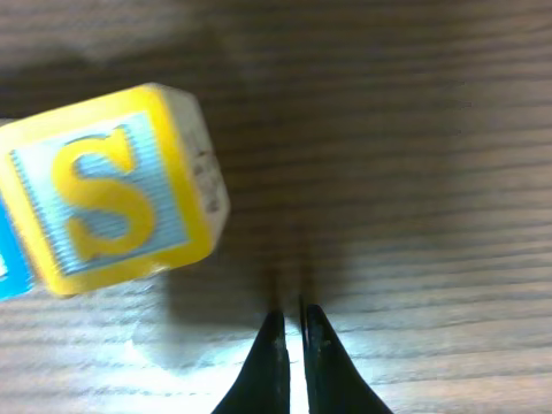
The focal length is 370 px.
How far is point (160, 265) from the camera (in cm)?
6.3
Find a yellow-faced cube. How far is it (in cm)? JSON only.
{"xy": [104, 166], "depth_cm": 5.9}
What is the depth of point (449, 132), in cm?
9.2
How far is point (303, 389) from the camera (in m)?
0.105
